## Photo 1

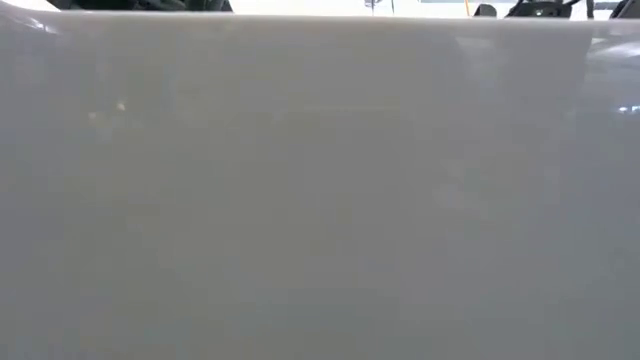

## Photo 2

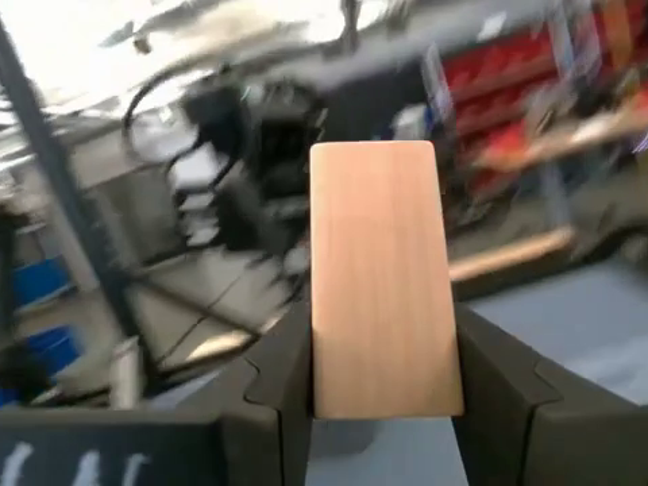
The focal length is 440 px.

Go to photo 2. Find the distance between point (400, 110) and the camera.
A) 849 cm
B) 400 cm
B
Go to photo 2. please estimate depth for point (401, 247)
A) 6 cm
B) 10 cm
B
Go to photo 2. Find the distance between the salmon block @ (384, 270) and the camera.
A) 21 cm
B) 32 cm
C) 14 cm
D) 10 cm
D
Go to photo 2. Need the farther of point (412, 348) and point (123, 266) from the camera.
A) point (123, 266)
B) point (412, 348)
A
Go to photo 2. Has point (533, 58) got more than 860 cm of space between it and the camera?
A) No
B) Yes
A
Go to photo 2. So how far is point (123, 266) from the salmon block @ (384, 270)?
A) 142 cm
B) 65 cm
B
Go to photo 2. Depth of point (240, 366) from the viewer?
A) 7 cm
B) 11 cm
A
